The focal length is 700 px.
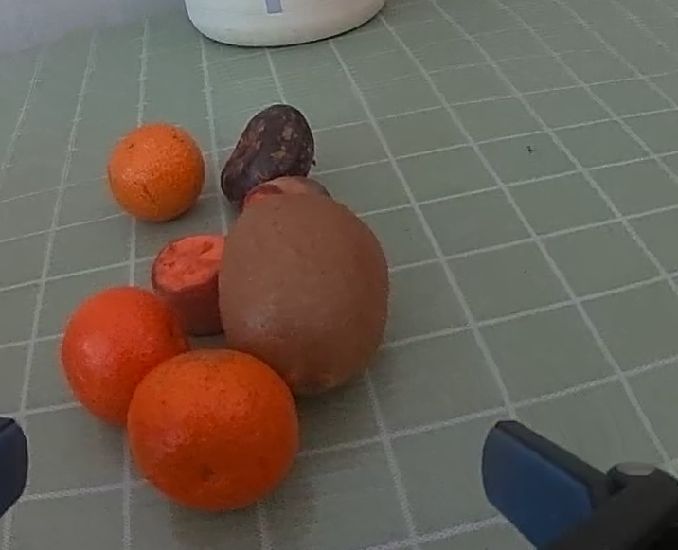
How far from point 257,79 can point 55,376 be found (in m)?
0.209

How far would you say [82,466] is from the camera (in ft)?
0.633

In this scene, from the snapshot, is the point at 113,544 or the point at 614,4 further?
the point at 614,4

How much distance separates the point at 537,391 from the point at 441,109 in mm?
167

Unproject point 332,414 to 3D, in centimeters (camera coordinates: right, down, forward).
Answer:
(-0.1, 4.0, 20.1)

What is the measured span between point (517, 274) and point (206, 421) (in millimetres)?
126

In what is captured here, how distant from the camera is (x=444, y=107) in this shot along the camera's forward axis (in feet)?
1.067

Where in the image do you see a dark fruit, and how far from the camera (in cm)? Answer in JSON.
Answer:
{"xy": [269, 150], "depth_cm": 25.7}

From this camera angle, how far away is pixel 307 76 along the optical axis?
365 mm

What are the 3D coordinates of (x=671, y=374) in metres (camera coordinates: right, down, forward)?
(0.103, 0.030, 0.198)

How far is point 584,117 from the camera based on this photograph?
30.9cm

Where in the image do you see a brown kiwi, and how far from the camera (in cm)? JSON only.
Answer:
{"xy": [303, 292], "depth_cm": 18.6}

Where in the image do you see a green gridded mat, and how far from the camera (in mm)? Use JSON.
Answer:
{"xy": [653, 232], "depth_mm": 246}

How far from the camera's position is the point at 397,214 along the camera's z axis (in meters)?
0.268

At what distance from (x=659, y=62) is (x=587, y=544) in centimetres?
34.3

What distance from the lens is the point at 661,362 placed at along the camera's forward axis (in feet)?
0.662

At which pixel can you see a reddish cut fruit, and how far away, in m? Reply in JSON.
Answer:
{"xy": [190, 271], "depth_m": 0.220}

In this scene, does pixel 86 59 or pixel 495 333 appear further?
pixel 86 59

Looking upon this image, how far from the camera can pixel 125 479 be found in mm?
189

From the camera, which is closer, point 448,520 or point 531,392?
point 448,520

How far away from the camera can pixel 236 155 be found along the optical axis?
0.271m
